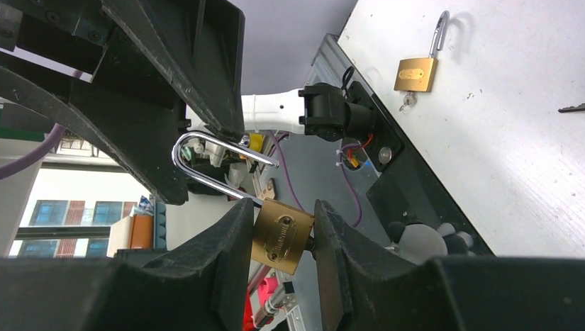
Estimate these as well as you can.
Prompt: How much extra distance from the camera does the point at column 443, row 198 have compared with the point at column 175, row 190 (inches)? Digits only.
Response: 10.6

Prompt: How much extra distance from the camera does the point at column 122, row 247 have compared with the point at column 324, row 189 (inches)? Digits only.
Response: 61.9

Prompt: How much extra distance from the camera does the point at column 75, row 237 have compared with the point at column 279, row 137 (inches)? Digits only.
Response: 63.6

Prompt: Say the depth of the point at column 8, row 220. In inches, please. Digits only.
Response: 89.0

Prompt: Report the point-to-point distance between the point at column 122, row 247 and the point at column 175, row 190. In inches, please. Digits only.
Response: 99.1

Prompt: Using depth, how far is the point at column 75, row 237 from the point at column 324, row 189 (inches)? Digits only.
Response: 105.3

